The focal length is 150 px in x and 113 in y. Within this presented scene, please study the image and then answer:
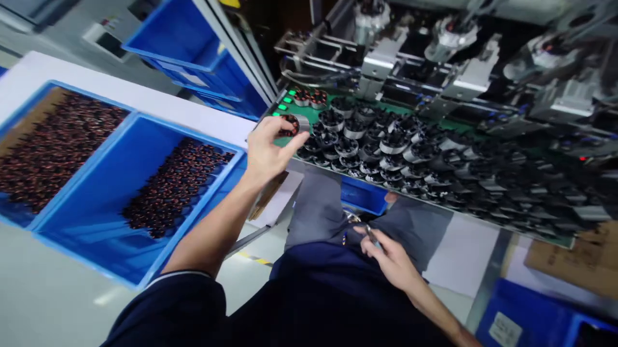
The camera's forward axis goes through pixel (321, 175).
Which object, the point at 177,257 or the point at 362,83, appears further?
the point at 362,83

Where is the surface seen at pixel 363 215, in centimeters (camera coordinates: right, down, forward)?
(30.8, 39.5, 112.2)

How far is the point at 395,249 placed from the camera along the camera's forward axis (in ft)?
0.99

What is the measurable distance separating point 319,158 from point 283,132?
142 millimetres

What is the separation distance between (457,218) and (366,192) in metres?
0.54

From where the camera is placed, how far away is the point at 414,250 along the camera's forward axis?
42.3 cm

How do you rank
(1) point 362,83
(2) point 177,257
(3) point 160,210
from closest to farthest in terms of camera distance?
(2) point 177,257, (1) point 362,83, (3) point 160,210

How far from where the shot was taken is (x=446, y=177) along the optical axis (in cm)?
30.5

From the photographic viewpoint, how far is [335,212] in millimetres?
482

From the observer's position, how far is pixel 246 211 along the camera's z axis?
288 millimetres

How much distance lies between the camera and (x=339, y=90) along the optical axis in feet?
1.56

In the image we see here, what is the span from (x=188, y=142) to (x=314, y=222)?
571 mm

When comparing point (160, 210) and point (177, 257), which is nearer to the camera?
point (177, 257)

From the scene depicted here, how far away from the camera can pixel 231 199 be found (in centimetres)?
27.5

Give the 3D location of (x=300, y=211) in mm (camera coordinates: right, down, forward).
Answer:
(-65, 145, 454)

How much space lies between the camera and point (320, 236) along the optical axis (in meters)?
0.44

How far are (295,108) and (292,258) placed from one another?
1.838ft

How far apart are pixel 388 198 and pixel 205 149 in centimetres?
99.8

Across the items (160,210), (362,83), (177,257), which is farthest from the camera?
(160,210)

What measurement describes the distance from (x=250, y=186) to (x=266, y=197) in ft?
1.88

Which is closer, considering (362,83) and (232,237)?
(232,237)

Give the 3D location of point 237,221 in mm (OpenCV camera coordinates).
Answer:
(-160, 117, 287)

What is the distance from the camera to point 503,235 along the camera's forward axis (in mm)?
511
